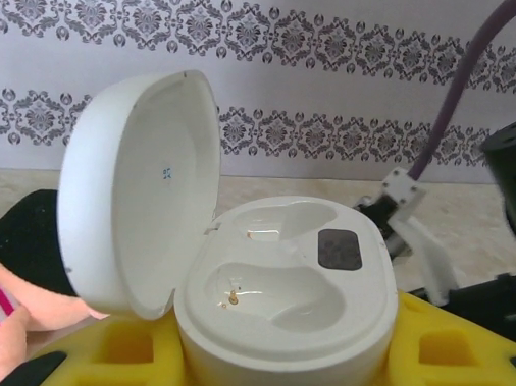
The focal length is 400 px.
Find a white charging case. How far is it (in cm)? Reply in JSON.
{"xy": [290, 295], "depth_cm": 7.2}
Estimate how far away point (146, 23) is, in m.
0.47
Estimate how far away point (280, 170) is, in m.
0.60
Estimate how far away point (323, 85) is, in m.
0.56
